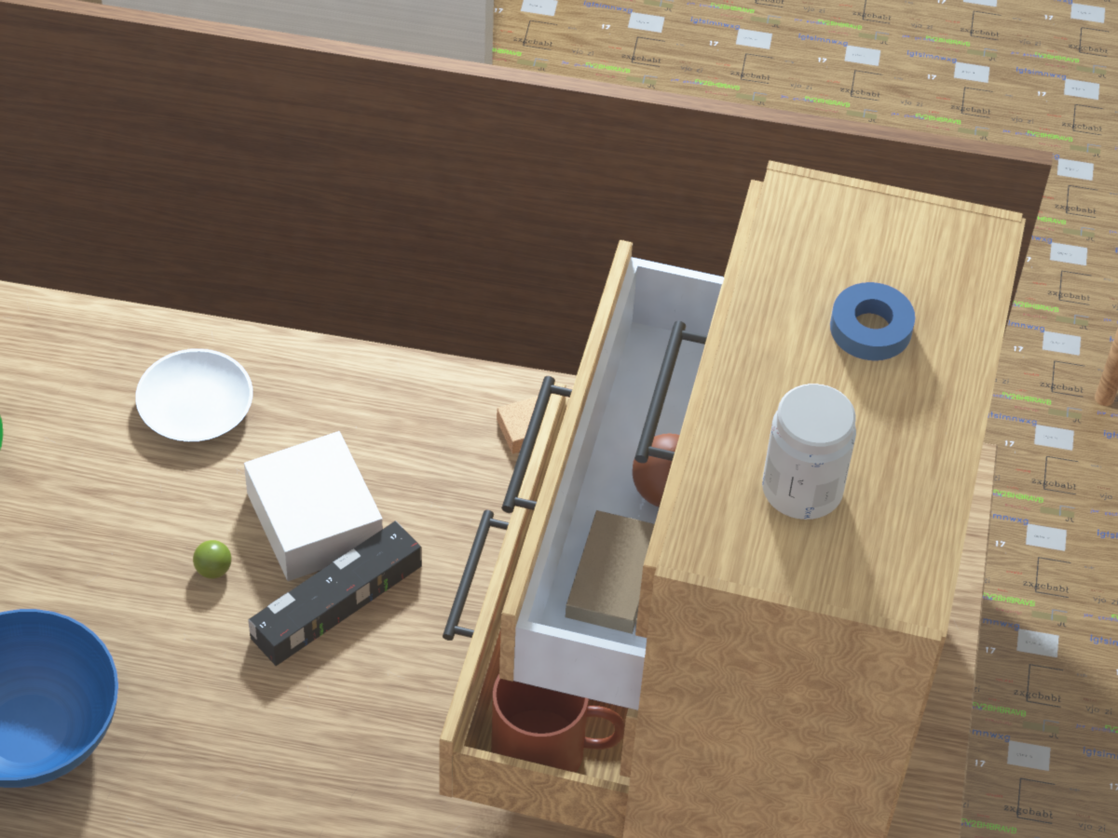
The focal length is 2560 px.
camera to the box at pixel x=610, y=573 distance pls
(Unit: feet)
7.3

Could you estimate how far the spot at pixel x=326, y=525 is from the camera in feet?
8.6

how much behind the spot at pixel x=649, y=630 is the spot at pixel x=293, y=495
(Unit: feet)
2.0

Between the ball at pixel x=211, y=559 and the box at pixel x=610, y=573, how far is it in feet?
1.9

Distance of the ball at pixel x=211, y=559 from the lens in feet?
8.6

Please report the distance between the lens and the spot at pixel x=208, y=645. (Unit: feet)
8.6

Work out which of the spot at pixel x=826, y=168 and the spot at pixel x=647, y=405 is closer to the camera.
spot at pixel x=647, y=405

